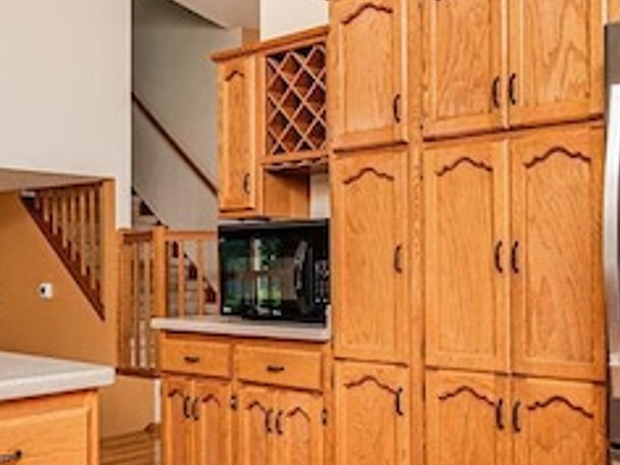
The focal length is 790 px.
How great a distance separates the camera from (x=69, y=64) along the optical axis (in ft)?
19.4

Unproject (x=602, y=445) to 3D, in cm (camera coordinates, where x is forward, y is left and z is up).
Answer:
(215, -85, -61)

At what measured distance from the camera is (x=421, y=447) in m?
2.63

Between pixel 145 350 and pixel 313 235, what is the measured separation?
3293 mm

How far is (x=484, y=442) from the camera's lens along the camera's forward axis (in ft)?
8.02

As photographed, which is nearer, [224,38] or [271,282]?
[271,282]

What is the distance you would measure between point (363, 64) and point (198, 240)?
9.46 ft

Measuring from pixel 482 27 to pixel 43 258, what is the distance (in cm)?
500

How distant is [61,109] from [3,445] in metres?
4.43

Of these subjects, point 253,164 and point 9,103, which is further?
point 9,103

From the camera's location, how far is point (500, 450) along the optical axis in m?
2.40

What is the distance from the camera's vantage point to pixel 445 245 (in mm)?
2600

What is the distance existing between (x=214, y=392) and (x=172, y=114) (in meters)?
4.94

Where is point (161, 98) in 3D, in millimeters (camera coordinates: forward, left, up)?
(8040, 1382, 1264)

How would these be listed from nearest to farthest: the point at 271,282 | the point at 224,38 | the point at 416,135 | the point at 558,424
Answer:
the point at 558,424
the point at 416,135
the point at 271,282
the point at 224,38

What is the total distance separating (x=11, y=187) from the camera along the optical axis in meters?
6.73

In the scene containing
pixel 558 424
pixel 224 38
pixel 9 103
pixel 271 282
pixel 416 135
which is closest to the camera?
pixel 558 424

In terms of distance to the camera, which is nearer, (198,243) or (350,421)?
(350,421)

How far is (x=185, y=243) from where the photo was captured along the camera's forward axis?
19.2 feet

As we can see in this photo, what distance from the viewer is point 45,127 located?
228 inches

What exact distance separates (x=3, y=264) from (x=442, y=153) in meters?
5.44

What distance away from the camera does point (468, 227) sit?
8.32ft

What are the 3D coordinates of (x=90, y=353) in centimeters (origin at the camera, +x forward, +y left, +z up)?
(623, 163, -94)
